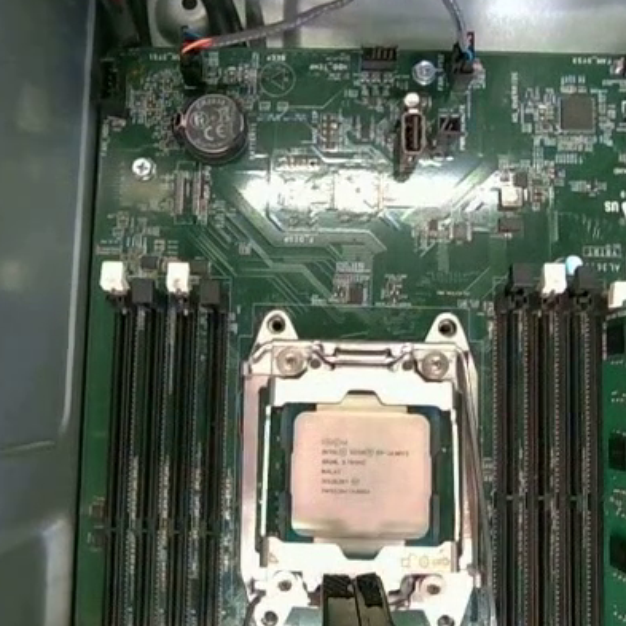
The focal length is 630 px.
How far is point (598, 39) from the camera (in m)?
0.23
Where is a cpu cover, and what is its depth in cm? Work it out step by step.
Pixel: (357, 368)
Endpoints: (242, 481), (480, 481)
Apparent size = 480 - 242 = 238 px
Physical size ~ 7.6 cm
Distance = focal length * physical size / apparent size = 630 * 7.6 / 238 = 20.1 cm
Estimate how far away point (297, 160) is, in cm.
21.2
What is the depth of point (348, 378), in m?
0.20
